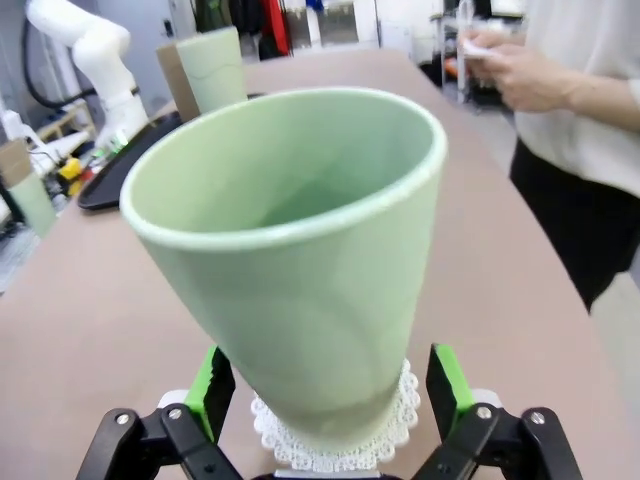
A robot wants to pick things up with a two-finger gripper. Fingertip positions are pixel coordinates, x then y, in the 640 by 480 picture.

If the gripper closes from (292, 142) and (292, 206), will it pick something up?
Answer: Yes

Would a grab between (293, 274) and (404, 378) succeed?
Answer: Yes

